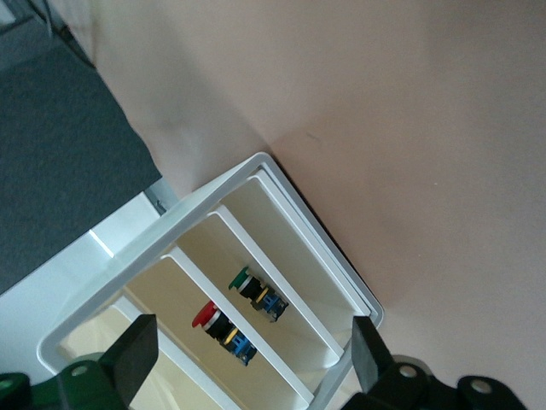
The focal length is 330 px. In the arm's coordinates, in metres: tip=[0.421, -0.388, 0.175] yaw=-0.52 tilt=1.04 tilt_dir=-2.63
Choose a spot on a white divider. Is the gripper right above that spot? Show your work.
White divider: at (175, 254)
Spot straight below the gripper: (420, 140)
Offset right in the picture: about -0.142 m
Offset up in the picture: about -0.120 m
Picture right, in the arm's axes = (cos(yaw), sin(yaw)) = (cos(-0.52), sin(-0.52)) = (0.868, -0.497)
Picture up, in the arm's axes = (-sin(yaw), cos(yaw)) = (0.497, 0.868)
Move = offset right * picture right + offset up * picture up = -0.142 * (0.868, -0.497) + (-0.120) * (0.497, 0.868) = (-0.183, -0.034) m
Target = tip + move = (0.421, -0.388) + (-0.183, -0.034) = (0.238, -0.422) m
Length of the move = sqrt((-0.183)^2 + (-0.034)^2) = 0.186 m
Lined up (within 0.02 m)? 0.186 >= 0.02, so no
